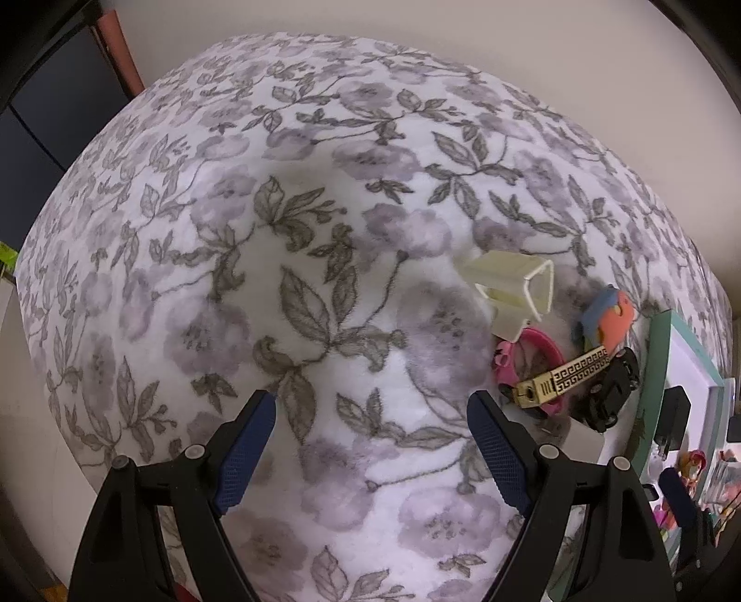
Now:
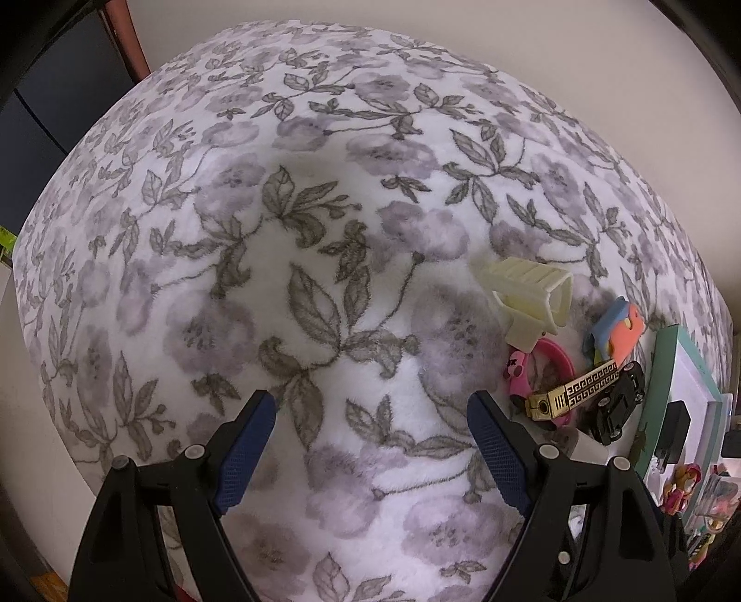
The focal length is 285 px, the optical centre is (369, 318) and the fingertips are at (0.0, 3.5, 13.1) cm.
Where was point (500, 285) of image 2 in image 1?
[484, 279]
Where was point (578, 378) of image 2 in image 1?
[565, 364]
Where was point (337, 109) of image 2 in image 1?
[323, 119]
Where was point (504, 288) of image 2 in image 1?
[488, 281]
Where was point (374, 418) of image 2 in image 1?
[365, 411]
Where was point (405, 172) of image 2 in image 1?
[389, 175]
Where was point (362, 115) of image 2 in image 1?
[347, 123]
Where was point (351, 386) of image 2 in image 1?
[341, 380]
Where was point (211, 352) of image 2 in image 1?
[209, 353]
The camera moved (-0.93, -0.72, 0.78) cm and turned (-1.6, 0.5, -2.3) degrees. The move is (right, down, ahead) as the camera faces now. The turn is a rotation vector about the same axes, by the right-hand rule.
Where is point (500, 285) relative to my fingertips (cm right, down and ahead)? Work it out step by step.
Same point in image 1: (484, 279)
Lens distortion: too large to triangulate
Depth by eye ≈ 15.7 cm
Right of the camera ≈ 7.9 cm
Down from the camera ≈ -1.9 cm
Offset = (right, down, depth) - fingertips = (7.9, -1.9, 15.7) - (0.0, 3.5, 13.1) = (7.9, -5.4, 2.6) cm
Between the fingers? no
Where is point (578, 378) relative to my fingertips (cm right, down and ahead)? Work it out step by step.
Same point in image 1: (565, 364)
Lens distortion: too large to triangulate
Depth by eye ≈ 13.2 cm
Right of the camera ≈ 12.3 cm
Down from the camera ≈ 3.6 cm
Offset = (right, down, depth) - fingertips = (12.3, 3.6, 13.2) - (0.0, 3.5, 13.1) = (12.3, 0.1, 0.1) cm
Between the fingers? no
